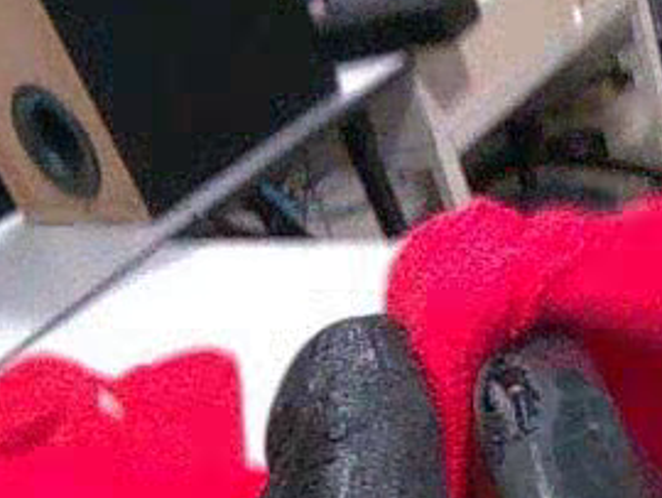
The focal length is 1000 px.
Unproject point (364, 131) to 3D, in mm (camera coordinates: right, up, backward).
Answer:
(35, 127, -1090)

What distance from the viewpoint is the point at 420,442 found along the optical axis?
0.225 ft

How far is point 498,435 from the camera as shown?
7.0cm

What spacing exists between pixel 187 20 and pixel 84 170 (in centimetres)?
16.5

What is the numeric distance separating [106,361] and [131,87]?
285 millimetres

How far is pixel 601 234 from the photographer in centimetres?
9.0

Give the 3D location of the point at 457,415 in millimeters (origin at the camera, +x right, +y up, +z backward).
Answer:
(10, -13, -76)

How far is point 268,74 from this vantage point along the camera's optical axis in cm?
95.3

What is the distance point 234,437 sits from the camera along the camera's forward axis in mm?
502

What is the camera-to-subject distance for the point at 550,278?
0.09 m

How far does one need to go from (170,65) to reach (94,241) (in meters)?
0.17

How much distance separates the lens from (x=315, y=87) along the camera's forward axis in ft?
3.27

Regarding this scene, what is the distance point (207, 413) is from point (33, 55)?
0.46 metres

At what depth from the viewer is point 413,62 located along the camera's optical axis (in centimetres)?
108.0

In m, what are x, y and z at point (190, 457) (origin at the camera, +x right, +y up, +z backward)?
(-0.070, -0.103, -0.484)

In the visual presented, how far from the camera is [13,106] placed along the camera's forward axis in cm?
92.8

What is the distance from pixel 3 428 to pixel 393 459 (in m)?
0.50
